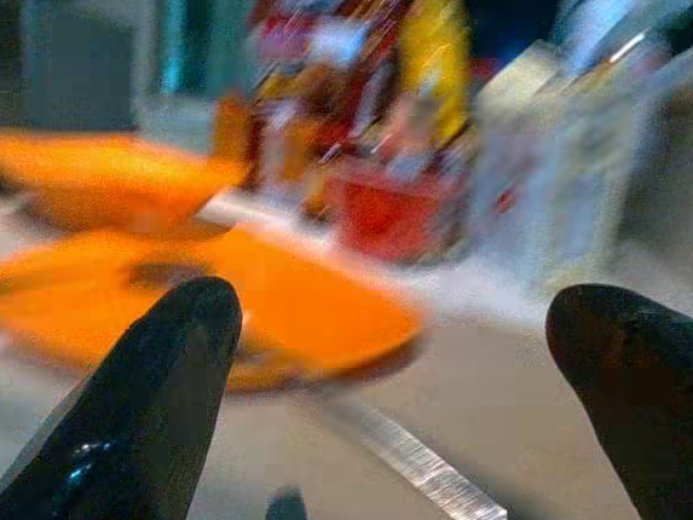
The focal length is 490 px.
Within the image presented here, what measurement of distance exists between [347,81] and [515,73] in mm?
183

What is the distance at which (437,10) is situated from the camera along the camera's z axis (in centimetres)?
55.0

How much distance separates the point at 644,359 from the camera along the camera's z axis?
7.2 centimetres

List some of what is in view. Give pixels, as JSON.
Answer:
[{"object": "plate", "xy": [277, 301]}]

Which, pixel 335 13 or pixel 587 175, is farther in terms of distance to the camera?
pixel 335 13

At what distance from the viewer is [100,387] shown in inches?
2.46

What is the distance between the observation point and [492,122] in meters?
0.473

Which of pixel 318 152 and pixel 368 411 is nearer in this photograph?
pixel 368 411

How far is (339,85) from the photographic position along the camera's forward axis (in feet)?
1.853

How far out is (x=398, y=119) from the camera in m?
0.463

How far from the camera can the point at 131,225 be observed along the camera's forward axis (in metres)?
0.370

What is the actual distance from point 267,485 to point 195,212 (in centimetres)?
27.2

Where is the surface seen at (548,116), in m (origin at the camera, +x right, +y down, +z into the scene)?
(0.170, -0.120, 0.410)

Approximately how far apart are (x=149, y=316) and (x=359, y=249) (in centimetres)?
37.2

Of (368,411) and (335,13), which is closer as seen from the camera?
(368,411)

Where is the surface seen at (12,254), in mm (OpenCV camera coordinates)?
(-227, -4, 342)

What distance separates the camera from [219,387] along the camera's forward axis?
0.300ft

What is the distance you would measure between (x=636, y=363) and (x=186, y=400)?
0.068 meters
